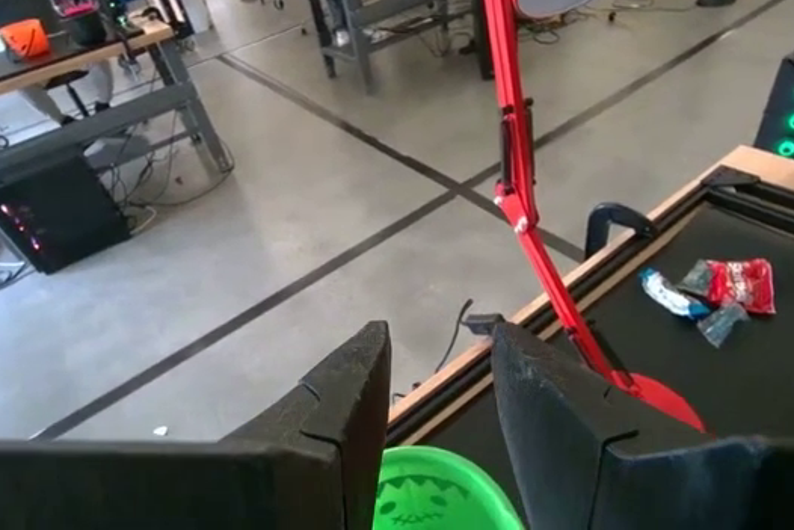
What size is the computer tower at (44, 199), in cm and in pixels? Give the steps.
Actual span ≈ 54.6 cm
Edges: (28, 163), (73, 262)
Span in pixels = √((73 − 28)² + (262 − 163)²) = 109 px
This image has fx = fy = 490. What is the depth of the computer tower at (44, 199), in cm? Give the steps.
Depth = focal length × actual span / span in pixels = 490 × 54.6 / 109 = 245.4 cm
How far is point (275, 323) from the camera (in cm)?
197.0
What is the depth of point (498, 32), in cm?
38.7
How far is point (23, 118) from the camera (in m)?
2.829
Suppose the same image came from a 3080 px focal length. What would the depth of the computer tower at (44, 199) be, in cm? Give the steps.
Depth = focal length × actual span / span in pixels = 3080 × 54.6 / 109 = 1542.8 cm
